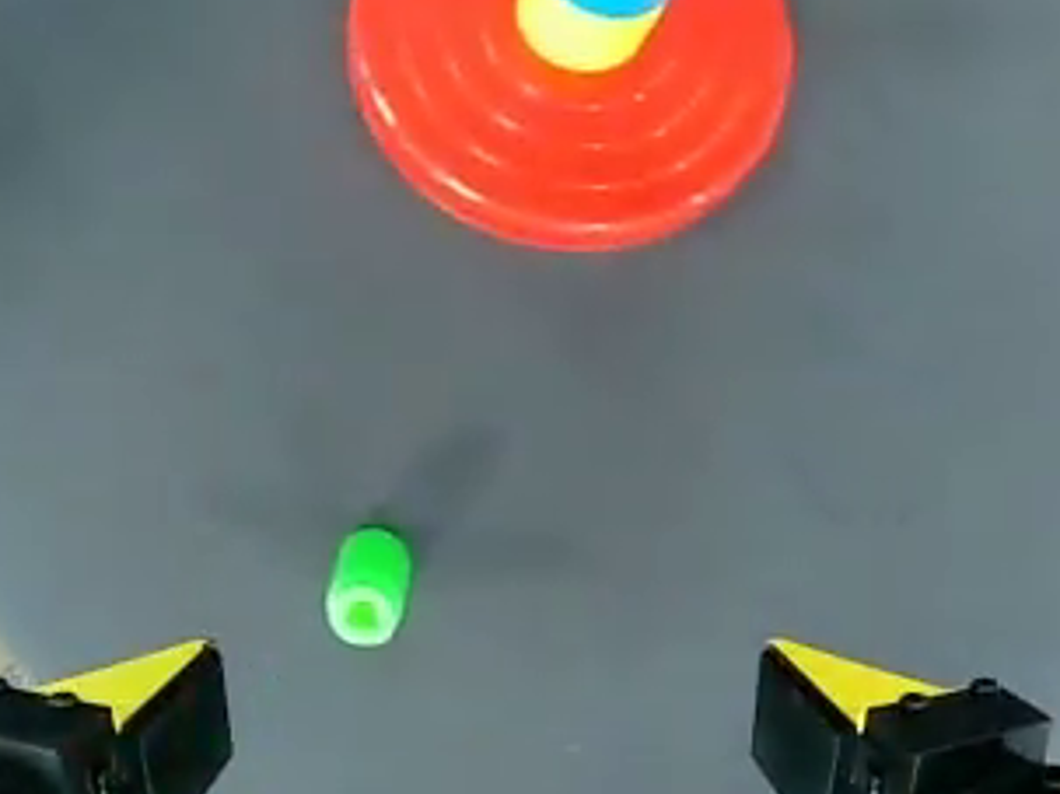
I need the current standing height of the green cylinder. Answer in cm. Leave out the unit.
5.3
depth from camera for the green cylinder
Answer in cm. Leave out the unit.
22.9
